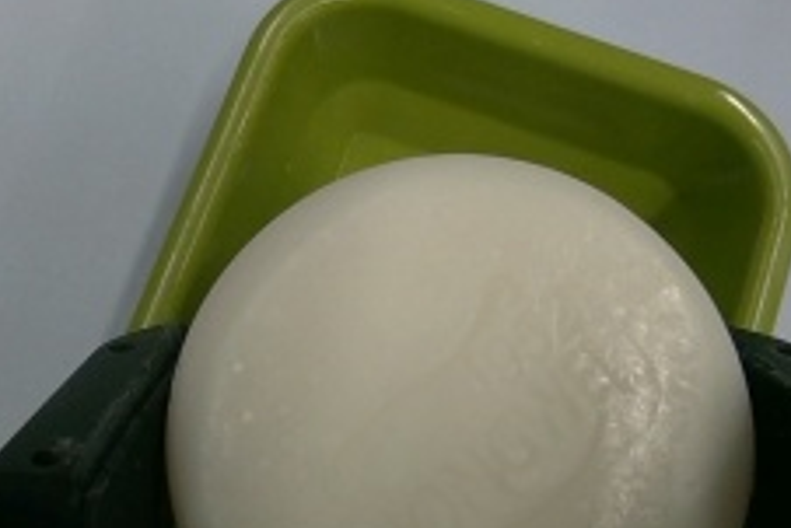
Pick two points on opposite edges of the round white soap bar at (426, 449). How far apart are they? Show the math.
Actual size ≈ 6.0 cm
Edges: (169, 449), (750, 449)
Size in pixels = 750 − 169 = 581 px
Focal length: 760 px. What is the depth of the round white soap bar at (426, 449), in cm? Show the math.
Depth = focal length × actual size ÷ size in pixels = 760 × 6.0 ÷ 581 = 7.8 cm
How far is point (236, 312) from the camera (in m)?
0.08
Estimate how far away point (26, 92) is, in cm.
15.8
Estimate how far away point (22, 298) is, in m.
0.15
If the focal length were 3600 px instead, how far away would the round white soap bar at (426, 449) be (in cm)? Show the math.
Depth = focal length × actual size ÷ size in pixels = 3600 × 6.0 ÷ 581 = 37.2 cm
